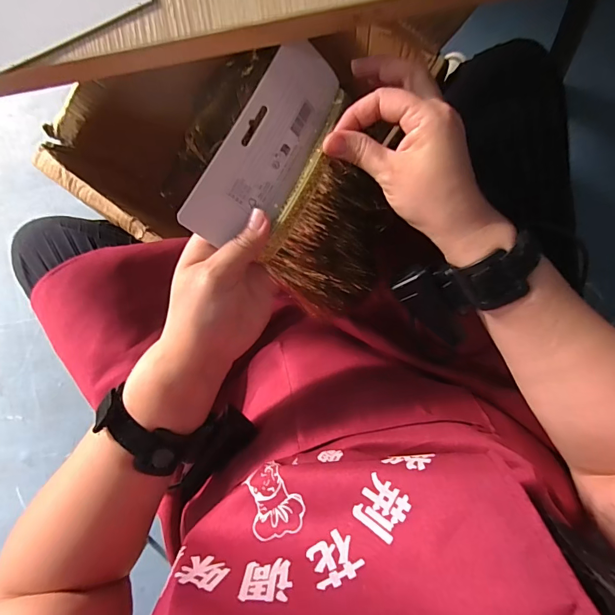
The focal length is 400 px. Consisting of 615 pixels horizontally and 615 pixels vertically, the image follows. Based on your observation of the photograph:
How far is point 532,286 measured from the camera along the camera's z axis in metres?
0.26

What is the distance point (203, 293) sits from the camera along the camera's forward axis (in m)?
0.25

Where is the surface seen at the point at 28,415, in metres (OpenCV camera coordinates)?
(-0.751, 0.291, 1.078)

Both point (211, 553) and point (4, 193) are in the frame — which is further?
point (4, 193)

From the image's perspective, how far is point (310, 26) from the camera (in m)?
0.26

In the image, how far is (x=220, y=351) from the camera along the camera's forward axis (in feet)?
0.92

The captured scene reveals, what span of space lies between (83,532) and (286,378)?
18.9cm

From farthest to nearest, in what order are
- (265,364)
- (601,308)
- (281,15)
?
(601,308) > (265,364) > (281,15)

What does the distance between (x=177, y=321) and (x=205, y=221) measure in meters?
0.07

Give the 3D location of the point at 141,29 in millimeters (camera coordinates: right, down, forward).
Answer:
(-108, -181, 261)

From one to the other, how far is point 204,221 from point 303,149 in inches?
3.67

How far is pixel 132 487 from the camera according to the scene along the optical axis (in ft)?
0.96

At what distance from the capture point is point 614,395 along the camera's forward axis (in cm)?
26.4

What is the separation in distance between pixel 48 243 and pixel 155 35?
0.31 metres

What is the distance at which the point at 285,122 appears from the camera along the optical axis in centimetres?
28.1

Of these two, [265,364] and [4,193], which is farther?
[4,193]

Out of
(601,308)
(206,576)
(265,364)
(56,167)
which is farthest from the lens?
(601,308)

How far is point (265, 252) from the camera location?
27.5cm

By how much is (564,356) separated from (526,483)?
8.8 cm

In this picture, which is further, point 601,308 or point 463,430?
point 601,308

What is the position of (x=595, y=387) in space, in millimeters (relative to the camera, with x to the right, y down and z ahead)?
(192, 53, 267)

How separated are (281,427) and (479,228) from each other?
207 mm

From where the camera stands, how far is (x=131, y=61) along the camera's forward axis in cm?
26.8
